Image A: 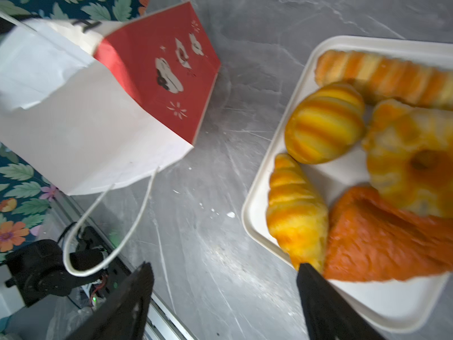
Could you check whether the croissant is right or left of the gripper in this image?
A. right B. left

A

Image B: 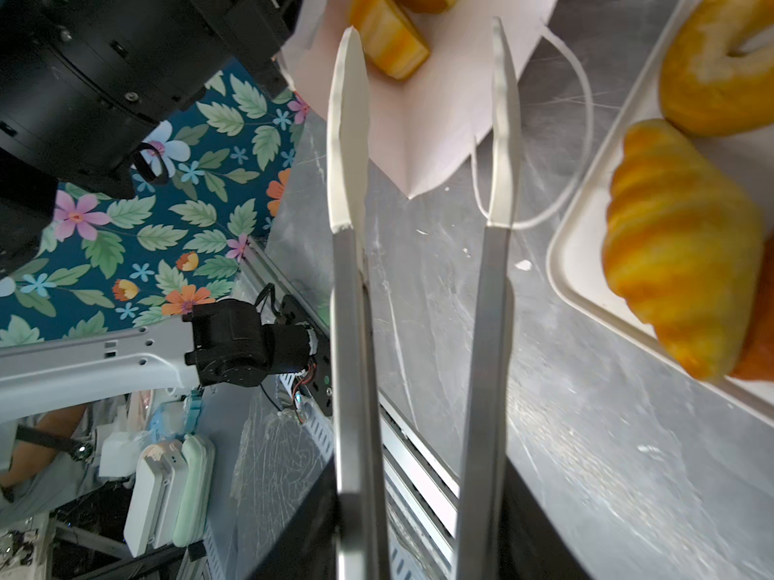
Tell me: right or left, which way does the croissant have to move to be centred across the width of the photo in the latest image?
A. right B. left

B

